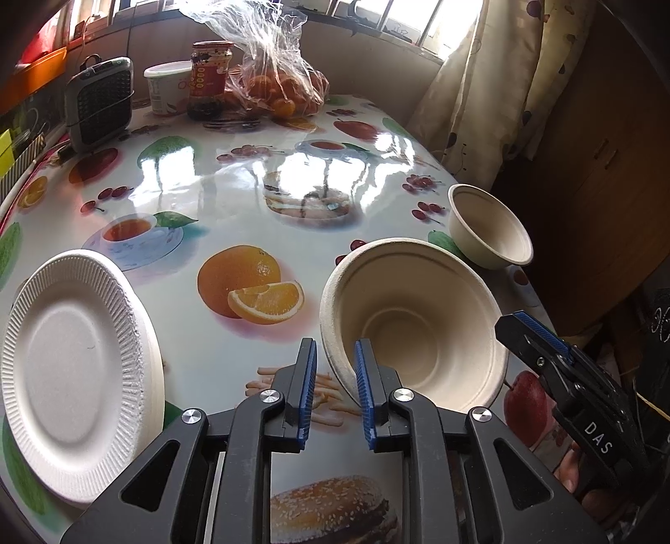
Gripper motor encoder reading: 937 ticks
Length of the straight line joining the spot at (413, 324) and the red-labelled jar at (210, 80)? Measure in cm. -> 41.6 centimetres
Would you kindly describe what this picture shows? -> A black gripper with blue-edged jaws reaches over a table with a printed food pattern, which holds white plates, two pale bowls, a jar, a tub and a plastic bag of orange fruit near a window.
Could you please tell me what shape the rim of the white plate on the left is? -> The plate's rim is round.
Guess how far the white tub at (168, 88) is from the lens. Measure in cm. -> 26.0 centimetres
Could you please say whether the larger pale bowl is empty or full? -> It is empty.
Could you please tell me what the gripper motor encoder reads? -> The gripper motor encoder reads 937 ticks.
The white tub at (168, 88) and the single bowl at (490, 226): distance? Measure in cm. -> 53.5 centimetres
